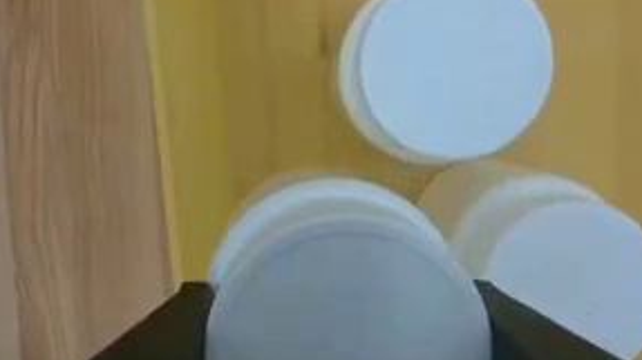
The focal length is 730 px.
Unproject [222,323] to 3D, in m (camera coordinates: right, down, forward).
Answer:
(-0.012, 0.017, 0.087)

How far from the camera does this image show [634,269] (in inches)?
5.57

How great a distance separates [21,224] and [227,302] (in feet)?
0.465

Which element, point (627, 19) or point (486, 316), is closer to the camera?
point (486, 316)

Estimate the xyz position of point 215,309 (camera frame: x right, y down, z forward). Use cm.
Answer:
(-1.3, 1.6, 8.7)

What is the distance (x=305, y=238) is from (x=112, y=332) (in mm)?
143

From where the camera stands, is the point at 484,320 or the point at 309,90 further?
the point at 309,90

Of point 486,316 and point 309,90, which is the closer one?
point 486,316

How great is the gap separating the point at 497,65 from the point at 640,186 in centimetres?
10.0

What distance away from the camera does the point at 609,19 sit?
208 mm

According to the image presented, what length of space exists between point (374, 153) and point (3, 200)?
109 mm

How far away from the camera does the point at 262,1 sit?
203 mm

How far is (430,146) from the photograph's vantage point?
0.137m

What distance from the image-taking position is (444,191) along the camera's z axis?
18.9 cm

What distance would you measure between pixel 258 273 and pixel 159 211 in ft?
0.418

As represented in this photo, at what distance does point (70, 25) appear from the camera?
20.2 centimetres

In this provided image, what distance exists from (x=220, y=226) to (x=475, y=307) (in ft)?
0.417

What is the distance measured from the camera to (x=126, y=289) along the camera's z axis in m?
0.210

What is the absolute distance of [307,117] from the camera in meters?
0.207

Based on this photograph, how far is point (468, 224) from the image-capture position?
0.154 meters

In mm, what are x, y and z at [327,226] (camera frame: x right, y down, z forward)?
(1, 6, 88)
